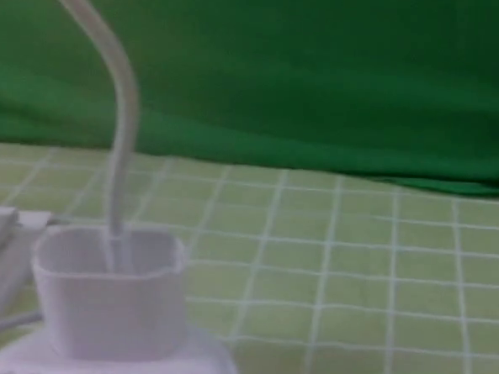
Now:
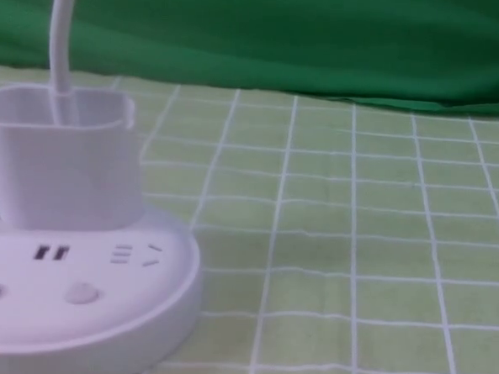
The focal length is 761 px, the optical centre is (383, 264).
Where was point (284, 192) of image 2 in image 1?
[324, 295]
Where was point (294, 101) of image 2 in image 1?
[338, 183]
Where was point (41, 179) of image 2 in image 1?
[90, 319]
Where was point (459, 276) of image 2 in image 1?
out of view
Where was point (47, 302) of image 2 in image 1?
out of view
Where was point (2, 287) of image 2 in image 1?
out of view
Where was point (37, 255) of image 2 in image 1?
out of view
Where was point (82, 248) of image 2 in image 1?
out of view
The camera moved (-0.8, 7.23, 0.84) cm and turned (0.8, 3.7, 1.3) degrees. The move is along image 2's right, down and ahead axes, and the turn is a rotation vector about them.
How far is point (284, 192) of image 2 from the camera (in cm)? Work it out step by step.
Match in image 1: (324, 295)
Lens distortion: small
With the camera's turn undone = (324, 295) rotated by (-0.8, -3.7, -1.3) degrees = (275, 308)
Parallax in y = 308 - 192 = 116 px
Pixels from centre = 308 - 264 = 44 px
Depth = (focal length × move down - pixels from centre × move ahead) / parallax = (761 × 7.23 - 44 × 0.84) / 116 = (5502.03 - 36.96) / 116 = 5465.07 / 116 = 47.1 cm
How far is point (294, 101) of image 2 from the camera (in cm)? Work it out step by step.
Match in image 1: (338, 183)
Lens distortion: small
With the camera's turn undone = (338, 183) rotated by (-0.8, -3.7, -1.3) degrees = (287, 195)
Parallax in y = 195 - 101 = 94 px
Pixels from centre = 195 - 264 = -69 px
Depth = (focal length × move down - pixels from centre × move ahead) / parallax = (761 × 7.23 - (-69) × 0.84) / 94 = (5502.03 - (-57.96)) / 94 = 5559.99 / 94 = 59.1 cm
